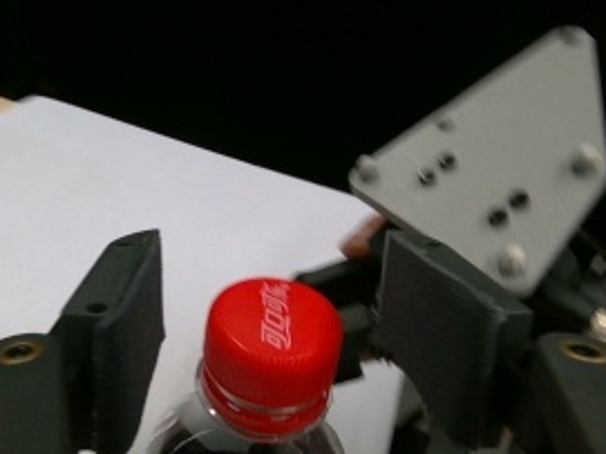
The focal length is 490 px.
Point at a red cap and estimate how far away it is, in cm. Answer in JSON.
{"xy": [276, 329], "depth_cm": 10.2}
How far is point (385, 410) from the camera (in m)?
0.336
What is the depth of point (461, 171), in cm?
12.3
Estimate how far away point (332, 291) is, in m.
0.183
